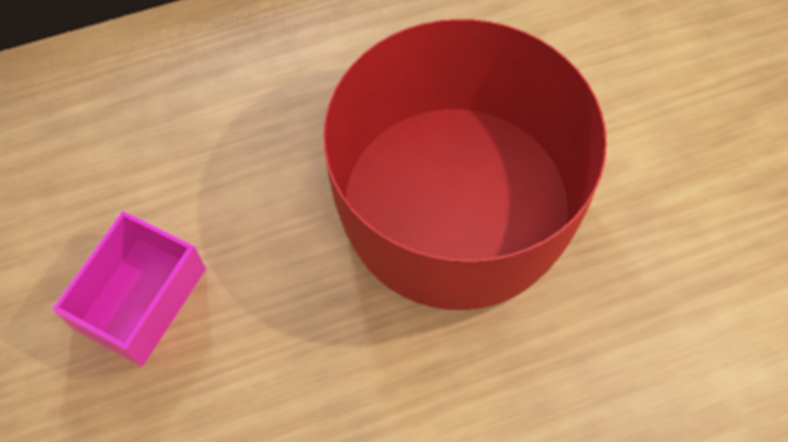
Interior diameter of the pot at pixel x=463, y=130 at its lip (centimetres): 22.0 centimetres
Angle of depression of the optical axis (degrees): 65 deg
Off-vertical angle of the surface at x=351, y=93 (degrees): 1 deg
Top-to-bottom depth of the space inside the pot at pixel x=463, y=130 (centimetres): 12.7 centimetres
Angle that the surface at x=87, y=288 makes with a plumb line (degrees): 0 deg
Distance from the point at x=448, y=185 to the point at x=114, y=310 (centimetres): 32.0 centimetres
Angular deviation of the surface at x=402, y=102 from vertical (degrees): 7 deg
